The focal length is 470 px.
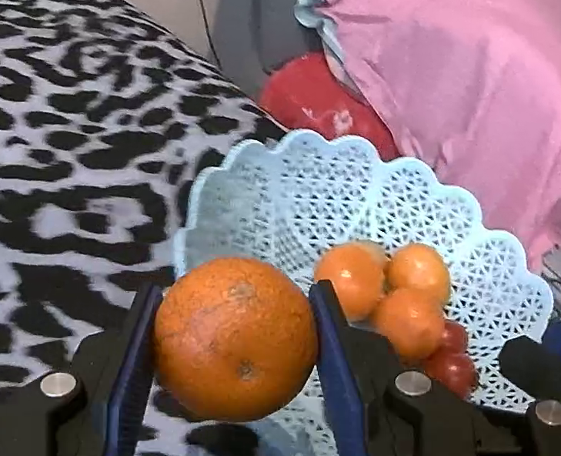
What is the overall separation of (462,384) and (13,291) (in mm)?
227

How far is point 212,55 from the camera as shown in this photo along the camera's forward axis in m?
1.459

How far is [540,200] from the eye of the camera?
0.876m

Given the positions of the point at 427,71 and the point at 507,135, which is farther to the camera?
the point at 427,71

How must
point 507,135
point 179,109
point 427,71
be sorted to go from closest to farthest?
point 179,109 < point 507,135 < point 427,71

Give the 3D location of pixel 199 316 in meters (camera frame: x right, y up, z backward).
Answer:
(-0.017, -0.019, -0.099)

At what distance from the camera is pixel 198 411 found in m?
0.104

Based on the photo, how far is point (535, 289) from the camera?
260 millimetres

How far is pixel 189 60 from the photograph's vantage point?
1.303 feet

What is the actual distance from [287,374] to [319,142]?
0.651 ft

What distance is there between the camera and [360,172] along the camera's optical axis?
0.296 meters

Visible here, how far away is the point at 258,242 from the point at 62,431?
19.6 cm

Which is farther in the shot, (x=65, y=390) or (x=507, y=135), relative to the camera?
(x=507, y=135)

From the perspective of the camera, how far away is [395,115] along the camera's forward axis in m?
1.101

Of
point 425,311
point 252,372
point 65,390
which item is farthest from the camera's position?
point 425,311

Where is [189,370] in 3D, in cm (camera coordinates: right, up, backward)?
(-1.9, -3.1, -9.8)

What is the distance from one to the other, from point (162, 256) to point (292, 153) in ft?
0.307

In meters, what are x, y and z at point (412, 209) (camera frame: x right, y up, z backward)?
(0.087, 0.011, -0.302)

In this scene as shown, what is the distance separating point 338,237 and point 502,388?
0.136 m

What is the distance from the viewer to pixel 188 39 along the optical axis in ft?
4.560

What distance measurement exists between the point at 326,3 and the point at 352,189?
1.052 meters

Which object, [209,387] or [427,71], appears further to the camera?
[427,71]

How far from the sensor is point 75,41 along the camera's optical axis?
1.194 ft
